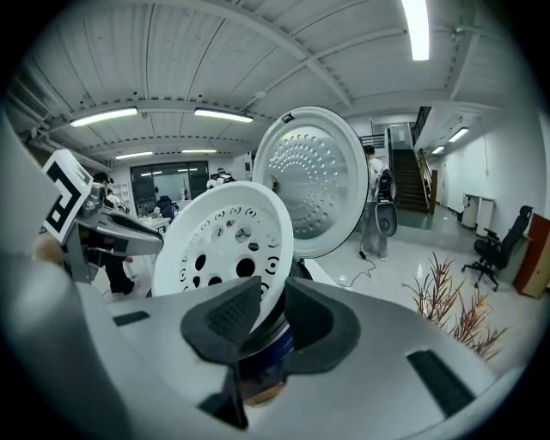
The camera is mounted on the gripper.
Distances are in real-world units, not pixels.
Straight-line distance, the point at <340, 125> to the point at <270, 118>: 3.674 m.
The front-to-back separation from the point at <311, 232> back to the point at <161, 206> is 3.145 m.
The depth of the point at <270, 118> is 2.909 m.
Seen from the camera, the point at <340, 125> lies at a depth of 0.134 m.
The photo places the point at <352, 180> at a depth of 0.142 m.
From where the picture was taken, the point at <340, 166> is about 0.156 m away.
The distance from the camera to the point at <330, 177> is 0.174 m.
